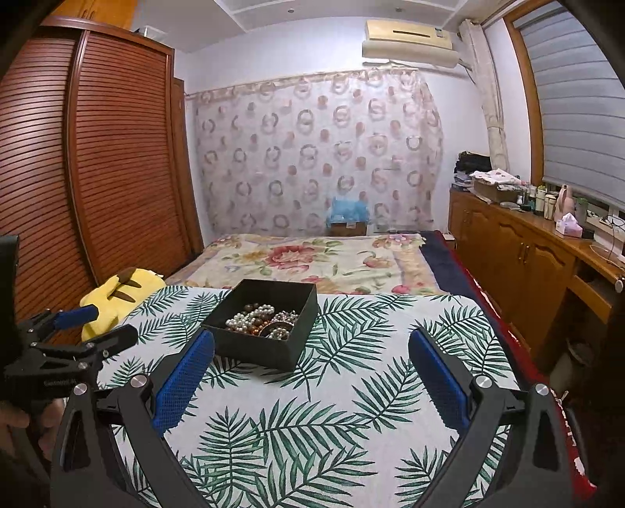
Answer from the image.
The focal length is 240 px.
Find the depth of pixel <333, 333>.
[a] 0.34 m
[b] 0.68 m
[c] 1.35 m
Answer: [a] 0.34 m
Guess how far pixel <140, 248> is from the lens.
[a] 1.70 m
[b] 3.02 m
[c] 0.96 m
[d] 0.54 m
Answer: [c] 0.96 m
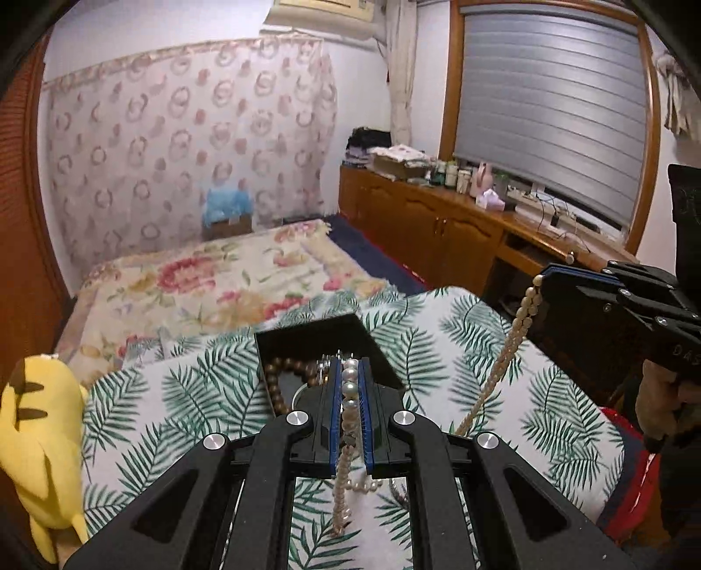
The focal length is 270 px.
Find the depth of pixel <293, 140>.
[a] 3.64 m
[b] 1.78 m
[c] 15.26 m
[d] 7.46 m
Answer: [b] 1.78 m
Guess how far pixel <338, 204> is from the lens.
[a] 3.47 m
[b] 1.58 m
[c] 2.34 m
[d] 5.15 m
Answer: [c] 2.34 m
